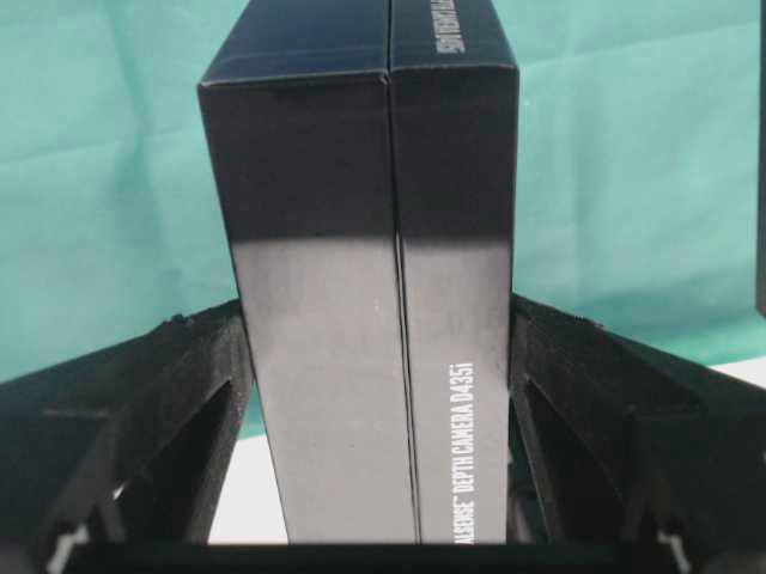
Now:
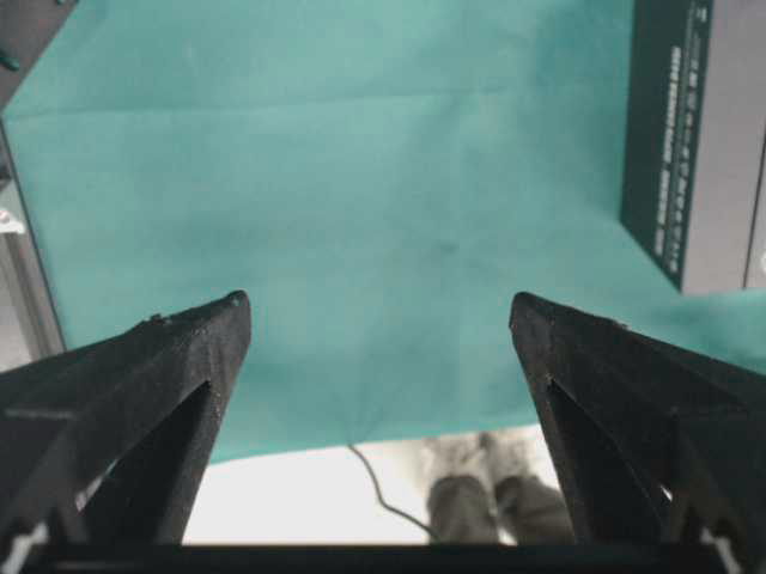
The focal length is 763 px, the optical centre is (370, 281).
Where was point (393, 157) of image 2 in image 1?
[94, 202]
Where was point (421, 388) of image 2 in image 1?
hidden
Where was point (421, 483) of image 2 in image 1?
hidden
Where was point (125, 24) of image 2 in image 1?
out of view
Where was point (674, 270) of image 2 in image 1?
hidden
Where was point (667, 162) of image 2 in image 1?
hidden
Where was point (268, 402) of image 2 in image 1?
hidden
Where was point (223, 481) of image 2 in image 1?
hidden
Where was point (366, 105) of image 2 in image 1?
[55, 161]
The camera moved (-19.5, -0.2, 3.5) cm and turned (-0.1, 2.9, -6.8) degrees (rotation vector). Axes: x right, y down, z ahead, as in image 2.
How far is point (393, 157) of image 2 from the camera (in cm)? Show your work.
Same point in image 1: (94, 202)
Lens distortion: small
Corrected for the turn = (94, 202) rotated by (0.1, -2.9, 6.8) degrees = (61, 164)
Disparity in x = 61 - 393 = -332 px
Pixels from centre = 61 - 370 = -309 px
Depth = (focal length × move right - pixels from centre × move ahead) / disparity = (763 × (-19.5) - (-309) × 3.5) / (-332) = (-14878.5 - (-1081.5)) / (-332) = -13797 / (-332) = 41.6 cm
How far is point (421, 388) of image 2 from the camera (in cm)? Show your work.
Same point in image 1: hidden, so can't triangulate
Depth ≈ 48.7 cm
